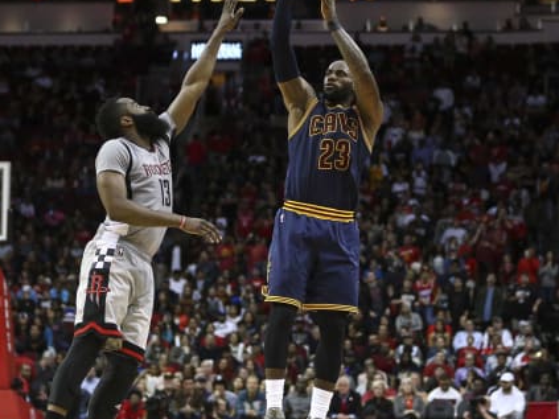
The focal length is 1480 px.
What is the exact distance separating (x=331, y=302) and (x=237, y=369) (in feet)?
43.9

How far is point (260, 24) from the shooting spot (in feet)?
125

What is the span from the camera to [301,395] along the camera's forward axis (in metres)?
20.5

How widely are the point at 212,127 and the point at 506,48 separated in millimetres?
7727

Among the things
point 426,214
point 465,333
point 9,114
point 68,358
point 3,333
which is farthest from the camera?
point 9,114

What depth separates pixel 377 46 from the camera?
36.8 metres

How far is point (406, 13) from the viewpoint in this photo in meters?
40.1

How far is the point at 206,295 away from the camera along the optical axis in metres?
26.0

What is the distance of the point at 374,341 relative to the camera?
23.1 metres

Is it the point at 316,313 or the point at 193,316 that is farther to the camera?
the point at 193,316

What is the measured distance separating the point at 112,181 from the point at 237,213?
2127 centimetres

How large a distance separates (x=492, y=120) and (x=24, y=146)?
10.6 m

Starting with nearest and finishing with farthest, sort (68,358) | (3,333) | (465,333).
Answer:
(68,358) < (3,333) < (465,333)

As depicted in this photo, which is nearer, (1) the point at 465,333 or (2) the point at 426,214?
(1) the point at 465,333

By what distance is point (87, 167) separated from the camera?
32423 mm

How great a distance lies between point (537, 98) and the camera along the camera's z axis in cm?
3377

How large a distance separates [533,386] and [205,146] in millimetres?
13554

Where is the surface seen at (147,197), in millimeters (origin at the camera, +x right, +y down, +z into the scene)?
(-816, -73, 9143)

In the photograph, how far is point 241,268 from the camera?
27336 millimetres

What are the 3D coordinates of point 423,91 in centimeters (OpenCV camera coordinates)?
(336, -274, 3456)

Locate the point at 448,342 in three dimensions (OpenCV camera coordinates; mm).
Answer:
(2586, 2040, 22732)

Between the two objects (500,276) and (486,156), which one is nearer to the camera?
(500,276)

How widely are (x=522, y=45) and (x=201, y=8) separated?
27.8 feet
